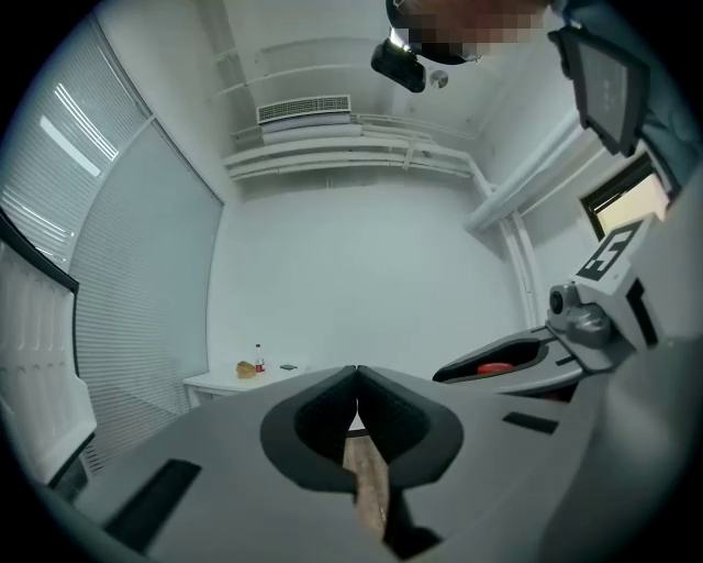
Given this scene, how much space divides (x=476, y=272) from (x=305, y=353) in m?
1.973

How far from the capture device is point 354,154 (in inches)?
57.63

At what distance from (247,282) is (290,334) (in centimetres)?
67.8

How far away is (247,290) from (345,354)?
110.7 centimetres

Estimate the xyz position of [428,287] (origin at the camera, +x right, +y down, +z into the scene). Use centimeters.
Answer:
(74.8, 5.8, 156.6)

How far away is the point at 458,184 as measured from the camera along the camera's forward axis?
1948 mm

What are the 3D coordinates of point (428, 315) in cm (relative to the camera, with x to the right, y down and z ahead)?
(72.3, 32.1, 150.0)

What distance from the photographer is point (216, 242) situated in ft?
4.252

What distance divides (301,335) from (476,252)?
83.09 inches

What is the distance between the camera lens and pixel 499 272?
1.655m

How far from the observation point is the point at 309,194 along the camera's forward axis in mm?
1772

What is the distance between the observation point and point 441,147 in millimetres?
1414

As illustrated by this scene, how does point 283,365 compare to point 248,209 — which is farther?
point 248,209

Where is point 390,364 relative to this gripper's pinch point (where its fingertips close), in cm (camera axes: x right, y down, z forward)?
(32.2, 68.9, 126.9)

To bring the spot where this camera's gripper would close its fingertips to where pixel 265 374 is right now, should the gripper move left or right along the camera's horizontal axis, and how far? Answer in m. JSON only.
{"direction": "left", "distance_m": 0.639}

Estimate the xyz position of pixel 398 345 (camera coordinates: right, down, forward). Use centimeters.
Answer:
(40.3, 58.1, 142.1)

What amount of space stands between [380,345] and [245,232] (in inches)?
72.05

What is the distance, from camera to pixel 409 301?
1.523 metres

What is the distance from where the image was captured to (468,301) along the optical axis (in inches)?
60.91

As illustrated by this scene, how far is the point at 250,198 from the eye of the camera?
5.707 feet

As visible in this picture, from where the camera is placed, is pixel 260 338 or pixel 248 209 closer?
pixel 260 338

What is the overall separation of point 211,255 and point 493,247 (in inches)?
123.67

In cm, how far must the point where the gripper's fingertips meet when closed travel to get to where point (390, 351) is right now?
145.4

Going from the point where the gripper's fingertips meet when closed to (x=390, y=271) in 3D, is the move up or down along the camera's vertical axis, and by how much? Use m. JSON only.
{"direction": "up", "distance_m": 0.157}

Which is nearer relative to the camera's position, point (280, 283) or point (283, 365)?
point (283, 365)
